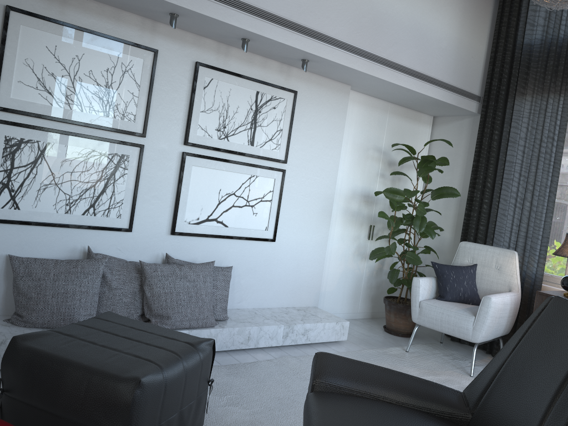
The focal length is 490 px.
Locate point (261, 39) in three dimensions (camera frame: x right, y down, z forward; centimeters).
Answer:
(-13, -92, 295)

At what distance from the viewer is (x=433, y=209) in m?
4.06

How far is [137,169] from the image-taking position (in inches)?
114

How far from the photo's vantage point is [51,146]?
262 centimetres

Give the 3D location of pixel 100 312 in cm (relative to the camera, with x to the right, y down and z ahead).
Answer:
(-100, 64, 266)

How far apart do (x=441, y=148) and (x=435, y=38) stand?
1099 millimetres

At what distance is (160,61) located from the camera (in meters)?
2.93

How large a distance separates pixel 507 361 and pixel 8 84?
2529mm

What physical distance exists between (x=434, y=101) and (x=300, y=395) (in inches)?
99.6

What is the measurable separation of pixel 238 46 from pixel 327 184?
1.24m

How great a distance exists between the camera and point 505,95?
390 cm

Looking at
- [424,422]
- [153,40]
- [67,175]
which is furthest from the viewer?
[153,40]

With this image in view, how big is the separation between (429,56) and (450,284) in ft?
5.59

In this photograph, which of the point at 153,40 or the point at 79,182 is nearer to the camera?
the point at 79,182

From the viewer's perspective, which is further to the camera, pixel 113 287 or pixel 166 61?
pixel 166 61

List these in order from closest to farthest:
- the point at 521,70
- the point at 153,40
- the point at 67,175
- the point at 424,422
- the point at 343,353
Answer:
the point at 424,422 → the point at 67,175 → the point at 153,40 → the point at 343,353 → the point at 521,70

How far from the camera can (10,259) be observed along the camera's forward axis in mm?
2526

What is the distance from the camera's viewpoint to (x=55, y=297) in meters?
2.48

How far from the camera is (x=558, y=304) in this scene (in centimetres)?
149

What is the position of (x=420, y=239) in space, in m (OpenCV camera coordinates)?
(1.14, 0.39, 4.11)

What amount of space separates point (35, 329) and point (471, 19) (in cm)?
378

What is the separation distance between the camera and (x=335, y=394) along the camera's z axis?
1.66m

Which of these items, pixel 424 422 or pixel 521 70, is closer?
pixel 424 422
